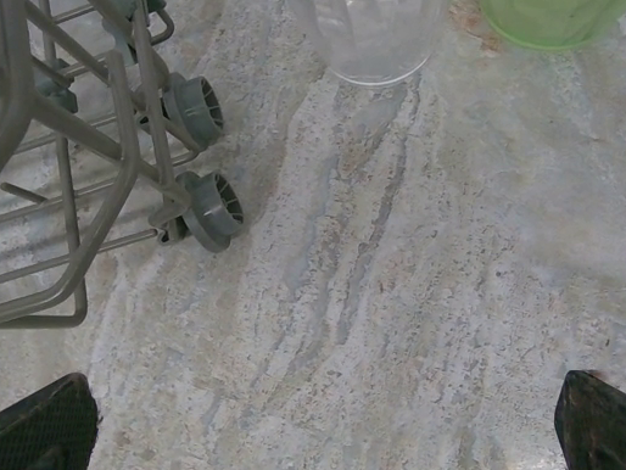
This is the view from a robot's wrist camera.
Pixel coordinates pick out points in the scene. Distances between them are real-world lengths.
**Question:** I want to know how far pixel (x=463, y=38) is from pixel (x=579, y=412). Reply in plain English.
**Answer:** Approximately 18.0 centimetres.

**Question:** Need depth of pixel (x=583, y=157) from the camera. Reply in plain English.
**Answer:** The camera is 19.7 centimetres from pixel (x=583, y=157).

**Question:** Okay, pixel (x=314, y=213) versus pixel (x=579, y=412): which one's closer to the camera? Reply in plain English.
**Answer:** Pretty sure it's pixel (x=579, y=412).

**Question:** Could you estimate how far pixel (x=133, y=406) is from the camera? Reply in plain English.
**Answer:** The camera is 20.9 centimetres from pixel (x=133, y=406).

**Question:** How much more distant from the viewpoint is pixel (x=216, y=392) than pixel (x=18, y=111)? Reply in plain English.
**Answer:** Pixel (x=216, y=392) sits 12.0 centimetres further back.

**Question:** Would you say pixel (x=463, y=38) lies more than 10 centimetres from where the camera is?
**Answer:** Yep

